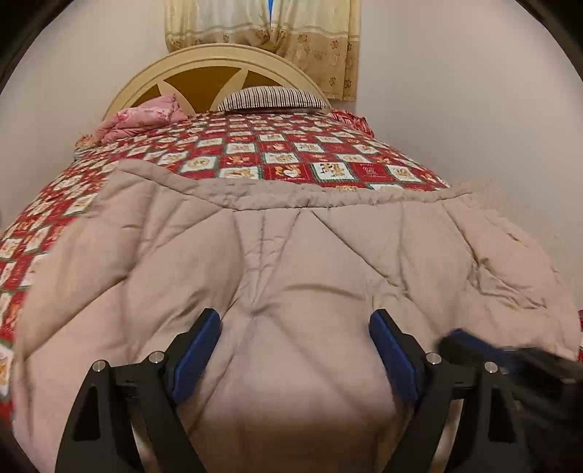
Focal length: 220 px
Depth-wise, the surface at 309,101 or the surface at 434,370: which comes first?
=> The surface at 434,370 sits closer.
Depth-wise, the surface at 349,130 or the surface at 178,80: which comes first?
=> The surface at 349,130 sits closer.
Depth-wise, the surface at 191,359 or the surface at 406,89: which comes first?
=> The surface at 191,359 sits closer.
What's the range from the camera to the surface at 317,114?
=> Looks like 104.3cm.
